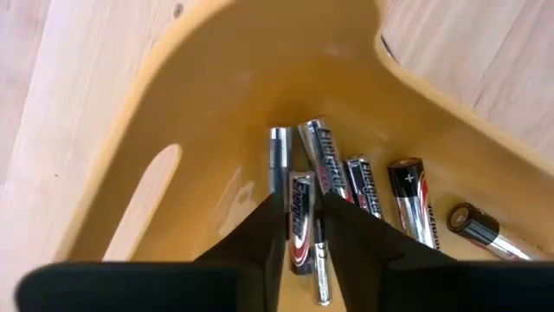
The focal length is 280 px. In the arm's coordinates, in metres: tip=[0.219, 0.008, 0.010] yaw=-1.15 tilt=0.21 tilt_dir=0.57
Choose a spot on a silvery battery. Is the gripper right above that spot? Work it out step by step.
Silvery battery: at (316, 134)
Where the gripper would land: (304, 205)
Offset right in the picture ≈ 0.005 m
Offset up in the picture ≈ 0.028 m
Picture right, in the arm's axes = (cos(yaw), sin(yaw)) = (cos(-1.15), sin(-1.15)) = (0.408, -0.913)
Picture up, in the arm's axes = (-sin(yaw), cos(yaw)) = (0.913, 0.408)
Move = offset right · picture right + offset up · picture up = 0.005 · (0.408, -0.913) + 0.028 · (0.913, 0.408) = (0.028, 0.007) m
New position = tip + move = (0.219, 0.008) + (0.028, 0.007) = (0.247, 0.015) m
Distance to move = √(0.028² + 0.007²) = 0.029 m
Lined up (within 0.02 m)? 0.029 ≥ 0.02, so no
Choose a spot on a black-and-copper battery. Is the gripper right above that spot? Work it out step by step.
Black-and-copper battery: at (357, 164)
Where the gripper would land: (304, 205)
Offset right in the picture ≈ 0.023 m
Offset up in the picture ≈ 0.015 m
Picture right, in the arm's axes = (cos(yaw), sin(yaw)) = (cos(-1.15), sin(-1.15)) = (0.408, -0.913)
Picture up, in the arm's axes = (-sin(yaw), cos(yaw)) = (0.913, 0.408)
Move = offset right · picture right + offset up · picture up = 0.023 · (0.408, -0.913) + 0.015 · (0.913, 0.408) = (0.023, -0.015) m
New position = tip + move = (0.219, 0.008) + (0.023, -0.015) = (0.242, -0.007) m
Distance to move = √(0.023² + (-0.015)²) = 0.027 m
Lined up (within 0.02 m)? 0.027 ≥ 0.02, so no
